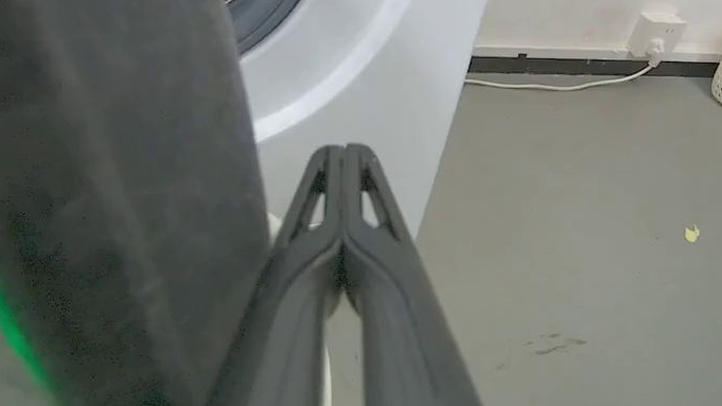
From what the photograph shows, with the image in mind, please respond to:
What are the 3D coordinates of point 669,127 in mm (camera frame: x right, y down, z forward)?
(645, -156, 1066)

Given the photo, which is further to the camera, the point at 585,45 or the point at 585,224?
the point at 585,45

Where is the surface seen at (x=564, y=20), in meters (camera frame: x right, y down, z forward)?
(0.433, -0.386, 1.060)

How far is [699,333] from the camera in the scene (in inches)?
28.49

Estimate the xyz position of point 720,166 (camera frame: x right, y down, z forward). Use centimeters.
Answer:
(69.6, -6.8, 99.3)

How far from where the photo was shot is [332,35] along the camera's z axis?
17.05 inches

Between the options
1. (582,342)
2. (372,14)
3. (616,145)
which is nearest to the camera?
(372,14)

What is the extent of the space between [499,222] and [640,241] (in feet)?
0.74

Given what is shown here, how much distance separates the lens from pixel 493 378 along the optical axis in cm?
64.6

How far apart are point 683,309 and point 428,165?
475mm

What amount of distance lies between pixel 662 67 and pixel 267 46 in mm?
1119

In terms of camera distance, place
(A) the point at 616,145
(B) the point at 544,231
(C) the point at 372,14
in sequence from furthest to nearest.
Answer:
(A) the point at 616,145 > (B) the point at 544,231 > (C) the point at 372,14

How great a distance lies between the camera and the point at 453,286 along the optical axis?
2.383ft

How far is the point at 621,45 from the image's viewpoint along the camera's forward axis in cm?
112.8

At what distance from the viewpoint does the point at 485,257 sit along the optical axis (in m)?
0.77

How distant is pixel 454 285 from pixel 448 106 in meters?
0.32

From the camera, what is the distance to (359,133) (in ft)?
1.62

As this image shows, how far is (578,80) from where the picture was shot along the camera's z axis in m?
1.15

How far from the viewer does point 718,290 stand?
0.78 meters

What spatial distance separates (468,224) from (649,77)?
73.3cm

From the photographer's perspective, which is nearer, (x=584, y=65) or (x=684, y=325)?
(x=684, y=325)

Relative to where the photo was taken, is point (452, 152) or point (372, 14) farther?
point (452, 152)

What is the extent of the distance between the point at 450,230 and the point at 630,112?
572 mm
